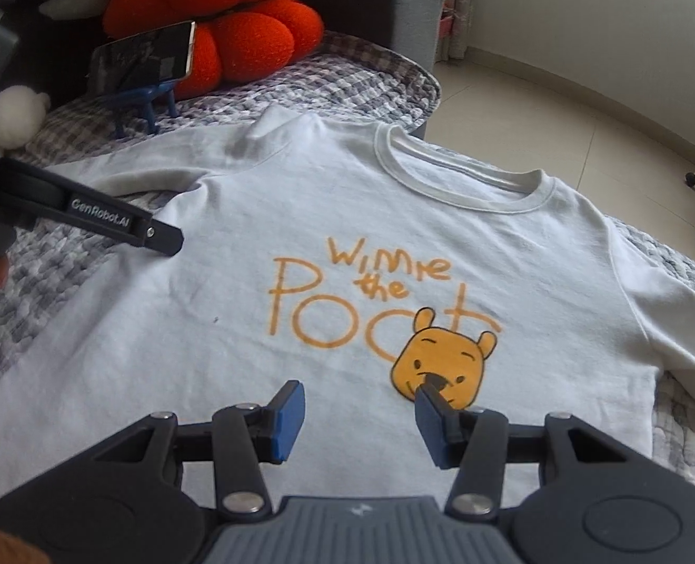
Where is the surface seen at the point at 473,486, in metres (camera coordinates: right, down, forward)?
(0.022, 0.036, 0.059)

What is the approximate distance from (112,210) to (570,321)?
258mm

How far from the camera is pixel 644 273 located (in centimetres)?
23.4

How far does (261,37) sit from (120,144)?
0.767 ft

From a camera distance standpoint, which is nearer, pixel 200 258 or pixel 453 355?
pixel 453 355

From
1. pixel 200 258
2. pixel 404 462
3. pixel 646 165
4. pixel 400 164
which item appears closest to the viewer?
pixel 404 462

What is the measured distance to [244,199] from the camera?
0.277 m

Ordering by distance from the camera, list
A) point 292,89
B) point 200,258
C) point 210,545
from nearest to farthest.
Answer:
point 210,545 < point 200,258 < point 292,89

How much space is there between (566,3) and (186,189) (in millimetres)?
2000

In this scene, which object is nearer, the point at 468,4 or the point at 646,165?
the point at 646,165

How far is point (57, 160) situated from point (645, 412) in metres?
0.643

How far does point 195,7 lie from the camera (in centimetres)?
40.1

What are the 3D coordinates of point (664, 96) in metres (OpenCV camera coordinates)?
(1.525, -0.928, 1.265)

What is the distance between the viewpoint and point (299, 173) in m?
0.302

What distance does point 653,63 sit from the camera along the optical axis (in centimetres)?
120.8

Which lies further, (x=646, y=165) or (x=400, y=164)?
(x=646, y=165)

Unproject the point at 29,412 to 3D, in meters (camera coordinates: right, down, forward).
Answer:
(-0.187, 0.074, 0.162)

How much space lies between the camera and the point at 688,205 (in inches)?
41.73

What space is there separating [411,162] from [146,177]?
22.7 centimetres

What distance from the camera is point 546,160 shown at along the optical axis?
1155mm

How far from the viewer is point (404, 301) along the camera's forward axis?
22.4 cm

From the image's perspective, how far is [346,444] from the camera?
169 millimetres

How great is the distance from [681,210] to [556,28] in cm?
107.5
